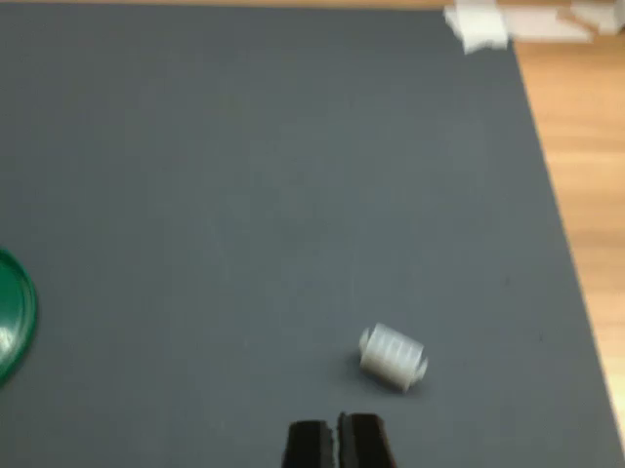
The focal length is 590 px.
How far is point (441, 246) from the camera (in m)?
0.318
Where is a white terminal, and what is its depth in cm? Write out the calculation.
Location: (392, 355)
Endpoints: (360, 339), (424, 374)
Size in pixels = sqrt((424 - 360)**2 + (374 - 339)**2) = 73 px
True size ~ 3.2 cm
Distance = focal length * true size / size in pixels = 590 * 3.2 / 73 = 25.9 cm
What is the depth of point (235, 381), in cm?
27.4
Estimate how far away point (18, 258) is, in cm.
30.7
